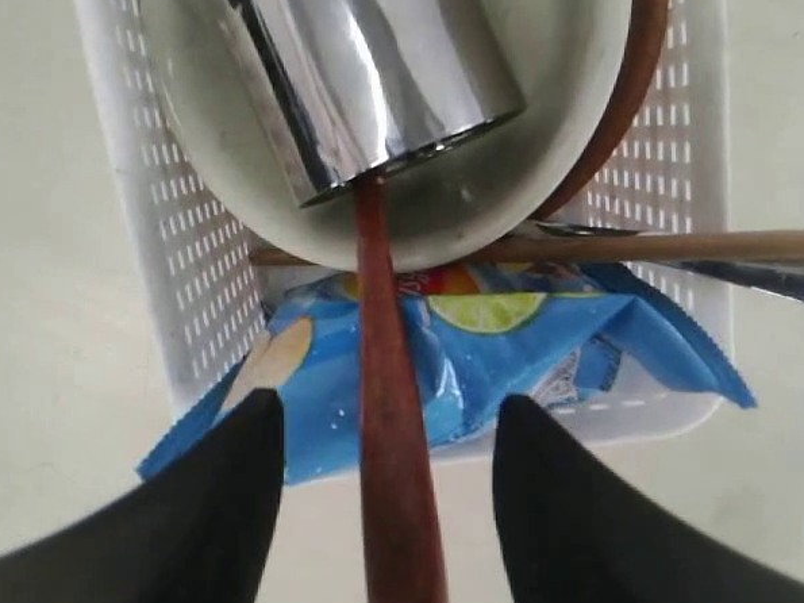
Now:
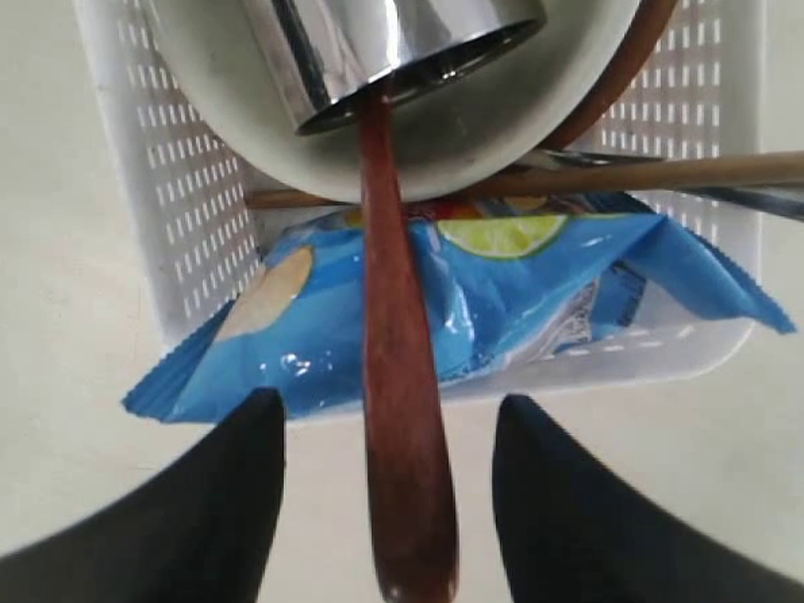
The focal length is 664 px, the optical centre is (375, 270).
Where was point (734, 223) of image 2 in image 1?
[708, 291]
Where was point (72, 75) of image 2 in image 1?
[86, 140]
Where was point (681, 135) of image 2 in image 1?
[658, 205]
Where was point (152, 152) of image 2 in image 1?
[163, 225]
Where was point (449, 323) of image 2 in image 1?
[439, 393]
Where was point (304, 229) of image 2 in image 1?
[305, 295]
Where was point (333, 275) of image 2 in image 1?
[331, 346]
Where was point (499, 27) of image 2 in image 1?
[483, 120]
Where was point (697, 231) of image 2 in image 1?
[675, 297]
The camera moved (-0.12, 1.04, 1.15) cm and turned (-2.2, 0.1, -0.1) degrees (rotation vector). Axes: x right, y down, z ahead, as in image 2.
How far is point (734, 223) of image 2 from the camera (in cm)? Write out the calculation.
Match in image 1: (708, 291)
Lens distortion: small
With the camera's turn undone = (708, 291) rotated by (2.2, -0.1, 0.1) degrees = (706, 266)
Disparity in y = 266 - 223 = 43 px
Pixels from centre = 266 - 270 = -4 px
Depth = (focal length * move down - pixels from centre * move ahead) / disparity = (664 * 1.04 - (-4) * 1.15) / 43 = (690.56 - (-4.6)) / 43 = 695.16 / 43 = 16.2 cm
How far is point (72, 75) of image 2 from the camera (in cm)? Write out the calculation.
Match in image 1: (86, 140)
Lens distortion: small
With the camera's turn undone = (86, 140) rotated by (2.2, -0.1, 0.1) degrees = (82, 113)
Disparity in y = 113 - 75 = 38 px
Pixels from centre = 113 - 270 = -157 px
Depth = (focal length * move down - pixels from centre * move ahead) / disparity = (664 * 1.04 - (-157) * 1.15) / 38 = (690.56 - (-180.55)) / 38 = 871.11 / 38 = 22.9 cm
